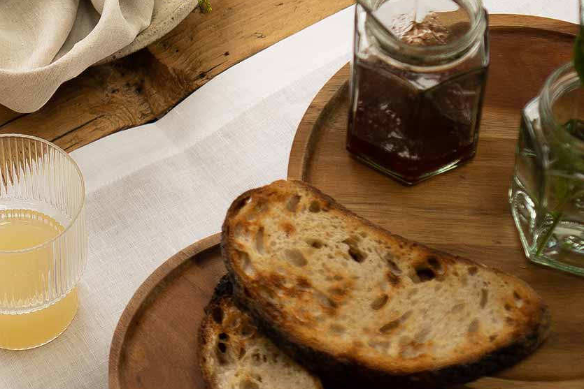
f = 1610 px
From one end to the other, the sourdough slice at (371,292) is roughly 17.0 cm.
The breadth of the sourdough slice at (371,292) is about 7.8 cm.
Seen from the camera, the sourdough slice at (371,292) lies at a depth of 84.0 cm.
